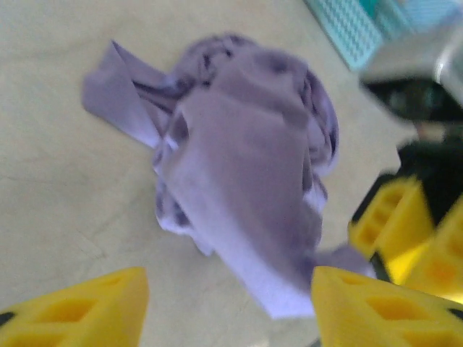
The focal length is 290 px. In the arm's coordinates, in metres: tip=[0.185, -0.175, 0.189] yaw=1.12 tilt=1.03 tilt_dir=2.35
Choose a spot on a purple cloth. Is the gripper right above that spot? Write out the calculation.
Purple cloth: pixel (244, 87)
Where the gripper would land: (125, 307)
Error right in the picture ≈ 0.073 m
Error up in the picture ≈ 0.203 m
Picture right, in the arm's axes = (cos(yaw), sin(yaw)) = (cos(1.12), sin(1.12)) = (0.436, 0.900)
Picture up, in the arm's axes = (-sin(yaw), cos(yaw)) = (-0.900, 0.436)
Move = error right × picture right + error up × picture up = 0.073 × (0.436, 0.900) + 0.203 × (-0.900, 0.436) = (-0.151, 0.154) m
New position = tip + move = (0.185, -0.175) + (-0.151, 0.154) = (0.034, -0.021) m
Distance to move = √((-0.151)² + 0.154²) = 0.216 m
Lined up (within 0.02 m)? 0.216 ≥ 0.02, so no
